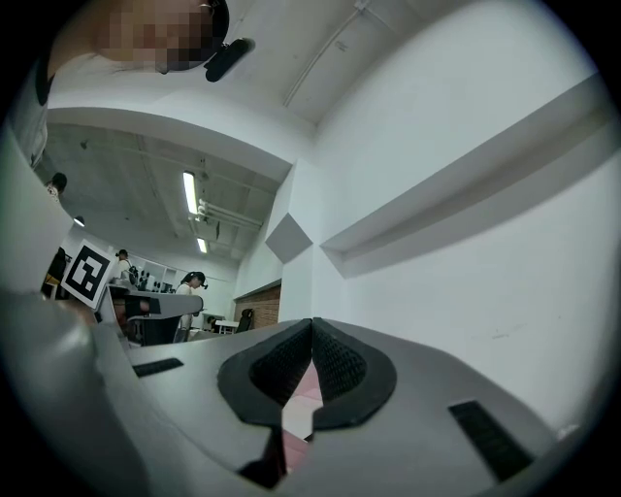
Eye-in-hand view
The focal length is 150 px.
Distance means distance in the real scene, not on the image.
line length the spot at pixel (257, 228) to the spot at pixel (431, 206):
311 cm
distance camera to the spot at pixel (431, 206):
42 cm
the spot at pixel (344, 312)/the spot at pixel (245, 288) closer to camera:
the spot at pixel (344, 312)
